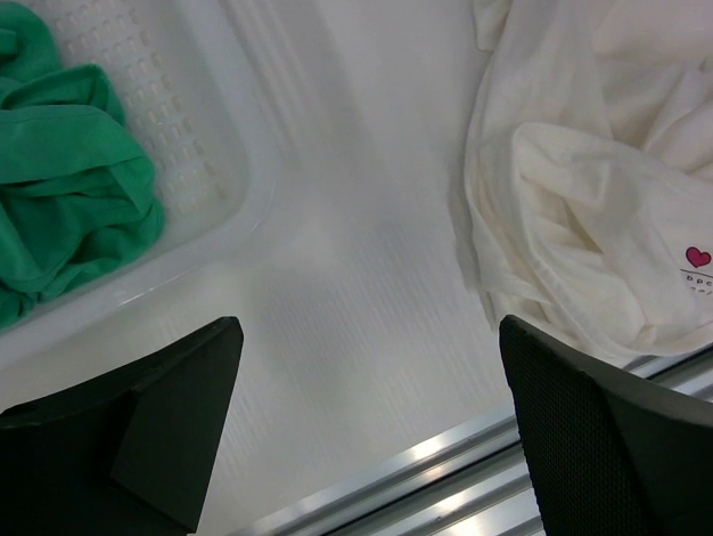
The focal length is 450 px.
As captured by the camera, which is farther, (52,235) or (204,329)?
(52,235)

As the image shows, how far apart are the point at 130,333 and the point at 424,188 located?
0.219 meters

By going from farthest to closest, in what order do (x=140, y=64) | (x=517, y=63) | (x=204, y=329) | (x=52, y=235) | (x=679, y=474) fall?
(x=140, y=64), (x=517, y=63), (x=52, y=235), (x=204, y=329), (x=679, y=474)

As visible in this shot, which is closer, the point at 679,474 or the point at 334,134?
the point at 679,474

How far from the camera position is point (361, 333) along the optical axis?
0.298 m

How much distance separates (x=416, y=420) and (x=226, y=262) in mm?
166

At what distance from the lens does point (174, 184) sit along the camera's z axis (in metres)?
0.293

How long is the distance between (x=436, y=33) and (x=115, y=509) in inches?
12.16

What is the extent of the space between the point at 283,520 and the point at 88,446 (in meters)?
0.269

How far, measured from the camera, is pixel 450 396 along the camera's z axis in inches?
11.76

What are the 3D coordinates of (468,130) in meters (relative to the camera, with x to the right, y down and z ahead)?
(0.075, -0.092, 0.295)

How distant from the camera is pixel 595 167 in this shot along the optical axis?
0.250 metres

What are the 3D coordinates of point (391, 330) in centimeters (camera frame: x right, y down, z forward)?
(2.3, 4.2, 29.8)

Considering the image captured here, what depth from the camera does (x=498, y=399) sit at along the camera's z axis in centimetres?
29.9

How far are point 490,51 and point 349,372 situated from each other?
234 mm

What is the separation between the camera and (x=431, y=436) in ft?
0.982

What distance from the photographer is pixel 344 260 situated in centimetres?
29.8

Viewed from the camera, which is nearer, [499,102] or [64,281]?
[64,281]

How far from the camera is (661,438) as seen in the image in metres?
0.065

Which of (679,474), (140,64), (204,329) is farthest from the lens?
(140,64)

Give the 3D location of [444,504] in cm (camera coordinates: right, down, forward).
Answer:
(6.0, 16.0, 29.8)

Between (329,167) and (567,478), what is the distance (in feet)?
0.784

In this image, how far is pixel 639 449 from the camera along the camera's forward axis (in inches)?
2.76
